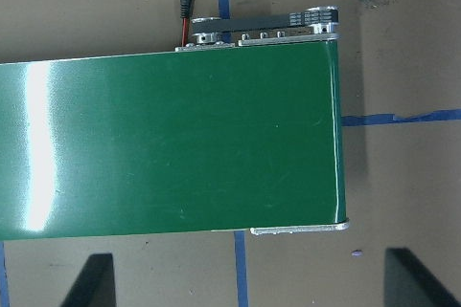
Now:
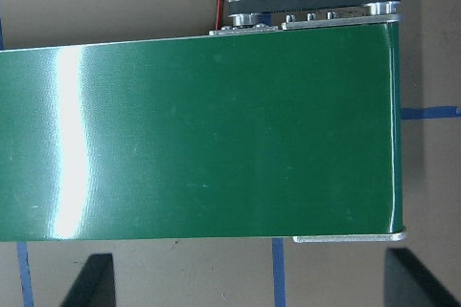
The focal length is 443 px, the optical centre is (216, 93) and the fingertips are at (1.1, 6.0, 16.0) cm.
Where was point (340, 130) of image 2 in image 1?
[290, 133]
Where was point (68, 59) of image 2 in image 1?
[42, 73]
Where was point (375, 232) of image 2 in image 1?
[322, 223]
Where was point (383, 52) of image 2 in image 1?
[325, 65]
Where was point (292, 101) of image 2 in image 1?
[248, 108]
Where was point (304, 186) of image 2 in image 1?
[260, 183]
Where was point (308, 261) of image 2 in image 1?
[267, 256]
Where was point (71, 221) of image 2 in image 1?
[42, 220]
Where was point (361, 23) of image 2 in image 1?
[305, 41]
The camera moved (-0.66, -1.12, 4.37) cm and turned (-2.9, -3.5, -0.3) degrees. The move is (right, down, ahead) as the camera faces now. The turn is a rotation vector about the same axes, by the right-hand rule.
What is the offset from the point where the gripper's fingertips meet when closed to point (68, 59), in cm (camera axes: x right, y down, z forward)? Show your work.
In image 1: (42, 73)
Lens distortion: small
Without the rotation = (42, 73) rotated by (2.9, 3.5, 0.3) degrees = (72, 50)
Parallax in y = 50 - 59 = -9 px, too small to triangulate
Estimated depth ~ 33.1 cm
Right of the camera = (x - centre x) * depth / focal length = (68 - 216) * 33.1 / 443 = -11.1 cm
Down from the camera = (y - centre y) * depth / focal length = (59 - 93) * 33.1 / 443 = -2.5 cm
From the fingertips = (right, down, depth) - fingertips = (-11.1, -2.5, 33.1) - (1.1, 6.0, 16.0) = (-12.2, -8.5, 17.1) cm
Would the fingertips close on that exact spot? no
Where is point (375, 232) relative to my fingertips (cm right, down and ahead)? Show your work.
In image 1: (322, 223)
Lens distortion: small
Without the rotation = (322, 223) rotated by (2.9, 3.5, 0.3) degrees = (349, 202)
Parallax in y = 202 - 232 = -30 px
Pixels from centre = 202 - 93 = 109 px
Depth = (focal length * move down - pixels from centre * move ahead) / parallax = (443 * (-1.12) - 109 * 4.37) / (-30) = (-496.16 - 476.33) / (-30) = -972.49 / (-30) = 32.4 cm
Right of the camera = (x - centre x) * depth / focal length = (375 - 216) * 32.4 / 443 = 11.6 cm
Down from the camera = (y - centre y) * depth / focal length = (232 - 93) * 32.4 / 443 = 10.2 cm
From the fingertips = (right, down, depth) - fingertips = (11.6, 10.2, 32.4) - (1.1, 6.0, 16.0) = (10.5, 4.2, 16.4) cm
Would the fingertips close on that exact spot? no
